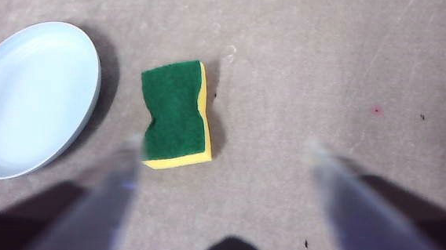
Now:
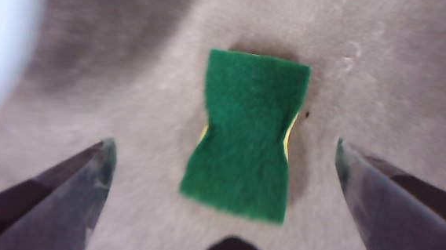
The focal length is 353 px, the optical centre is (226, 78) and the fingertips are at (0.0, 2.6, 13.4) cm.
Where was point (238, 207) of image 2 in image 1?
[175, 151]
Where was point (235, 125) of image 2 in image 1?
[164, 107]
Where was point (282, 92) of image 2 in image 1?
[186, 79]
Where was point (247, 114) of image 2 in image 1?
[169, 98]
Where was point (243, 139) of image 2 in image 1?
[170, 112]
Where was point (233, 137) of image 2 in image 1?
[165, 114]
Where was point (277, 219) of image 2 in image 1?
[201, 148]
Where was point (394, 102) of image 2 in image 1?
[262, 68]
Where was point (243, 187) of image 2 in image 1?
[175, 138]
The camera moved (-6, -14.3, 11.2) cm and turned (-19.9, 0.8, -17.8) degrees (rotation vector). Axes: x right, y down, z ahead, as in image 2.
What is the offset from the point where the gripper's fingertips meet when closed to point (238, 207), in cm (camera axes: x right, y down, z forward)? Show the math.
In image 1: (175, 151)
Lens distortion: small
Without the rotation = (175, 151) rotated by (19.9, -0.8, 17.8) degrees = (169, 9)
Parallax in y = 9 − 207 = -198 px
Pixels from centre = 9 − 78 = -69 px
Depth = (focal length × move down − pixels from centre × move ahead) ÷ parallax = (353 × (-14.3) − (-69) × 11.2) ÷ (-198) = (-5047.9 − (-772.8)) ÷ (-198) = -4275.1 ÷ (-198) = 21.6 cm
Right of the camera = (x − centre x) × depth ÷ focal length = (238 − 226) × 21.6 ÷ 353 = 0.7 cm
Down from the camera = (y − centre y) × depth ÷ focal length = (207 − 78) × 21.6 ÷ 353 = 7.9 cm
From the fingertips = (right, down, depth) − fingertips = (0.7, 7.9, 21.6) − (0.0, 2.6, 13.4) = (0.7, 5.3, 8.2) cm
If I closed now, would that point be between the fingertips? no
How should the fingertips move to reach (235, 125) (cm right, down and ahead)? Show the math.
In image 1: (164, 107)
Lens distortion: small
Without the rotation = (164, 107) rotated by (19.9, -0.8, 17.8) degrees = (170, -39)
Parallax in y = -39 − 125 = -164 px
Pixels from centre = -39 − 78 = -117 px
Depth = (focal length × move down − pixels from centre × move ahead) ÷ parallax = (353 × (-14.3) − (-117) × 11.2) ÷ (-164) = (-5047.9 − (-1310.4)) ÷ (-164) = -3737.5 ÷ (-164) = 22.8 cm
Right of the camera = (x − centre x) × depth ÷ focal length = (235 − 226) × 22.8 ÷ 353 = 0.6 cm
Down from the camera = (y − centre y) × depth ÷ focal length = (125 − 78) × 22.8 ÷ 353 = 3.0 cm
From the fingertips = (right, down, depth) − fingertips = (0.6, 3.0, 22.8) − (0.0, 2.6, 13.4) = (0.6, 0.4, 9.4) cm
If I closed now, would that point be between the fingertips? no
